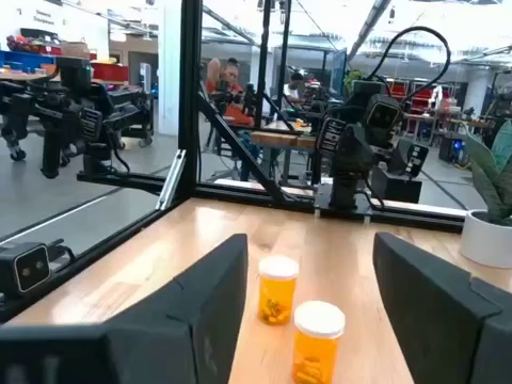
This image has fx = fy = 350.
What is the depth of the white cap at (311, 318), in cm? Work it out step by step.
Real span ≈ 4.4 cm
Edges: (294, 317), (344, 321)
Span in pixels = √((344 − 294)² + (321 − 317)²) = 50 px
Depth = focal length × real span ÷ span in pixels = 350 × 4.4 ÷ 50 = 30.8 cm
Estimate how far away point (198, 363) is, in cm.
6.2
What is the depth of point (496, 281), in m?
0.538
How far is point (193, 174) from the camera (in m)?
0.796
